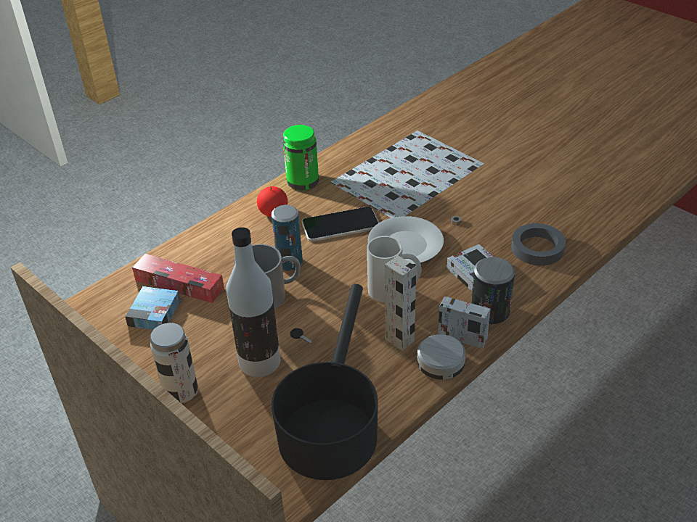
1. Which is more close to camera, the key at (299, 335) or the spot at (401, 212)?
The key at (299, 335).
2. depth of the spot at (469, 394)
2.33 metres.
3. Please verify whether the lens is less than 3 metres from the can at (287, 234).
Yes.
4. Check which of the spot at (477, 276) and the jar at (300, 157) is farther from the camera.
The jar at (300, 157).
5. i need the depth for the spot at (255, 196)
1.98 metres.
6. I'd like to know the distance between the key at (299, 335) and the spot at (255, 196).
0.46 metres.
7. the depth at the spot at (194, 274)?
1.73 metres.
